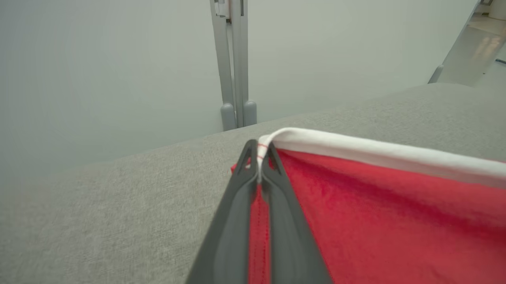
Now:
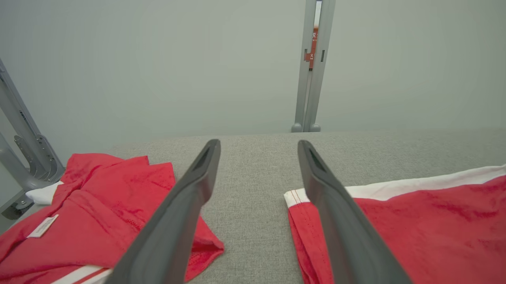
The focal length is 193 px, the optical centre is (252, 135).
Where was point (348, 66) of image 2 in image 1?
[278, 16]
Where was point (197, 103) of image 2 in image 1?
[65, 96]
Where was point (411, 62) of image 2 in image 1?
[351, 8]
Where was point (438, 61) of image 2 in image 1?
[379, 5]
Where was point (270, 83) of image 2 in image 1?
[175, 50]
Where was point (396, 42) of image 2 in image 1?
out of view
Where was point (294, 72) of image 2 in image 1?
[207, 31]
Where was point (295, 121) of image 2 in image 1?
[224, 100]
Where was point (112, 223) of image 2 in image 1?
out of view
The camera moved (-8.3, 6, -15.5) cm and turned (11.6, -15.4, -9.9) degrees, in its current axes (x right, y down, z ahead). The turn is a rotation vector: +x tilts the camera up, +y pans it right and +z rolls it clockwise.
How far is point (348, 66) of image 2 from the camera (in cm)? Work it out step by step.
Same point in image 1: (278, 16)
Lens distortion: small
With the camera's turn undone = (278, 16) rotated by (-11.6, 15.4, 9.9) degrees = (346, 67)
Parallax in x = 346 - 348 = -2 px, too small to triangulate
Depth by eye ~ 61.1 cm
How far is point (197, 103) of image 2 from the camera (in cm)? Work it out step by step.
Same point in image 1: (65, 96)
Lens distortion: too large to triangulate
Depth by eye ~ 66.6 cm
